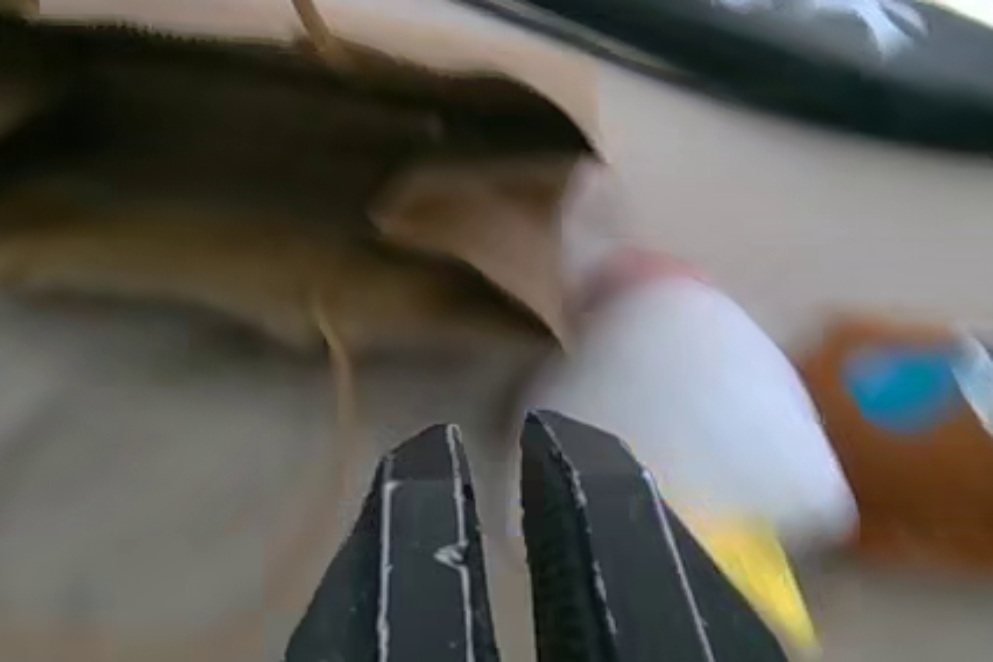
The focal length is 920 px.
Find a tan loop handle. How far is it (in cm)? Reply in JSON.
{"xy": [31, 651], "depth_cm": 17.2}
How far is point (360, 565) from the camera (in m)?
0.071
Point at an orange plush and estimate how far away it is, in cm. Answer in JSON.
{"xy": [989, 453], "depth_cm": 19.6}
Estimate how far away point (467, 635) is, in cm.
6.4
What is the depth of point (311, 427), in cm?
23.0
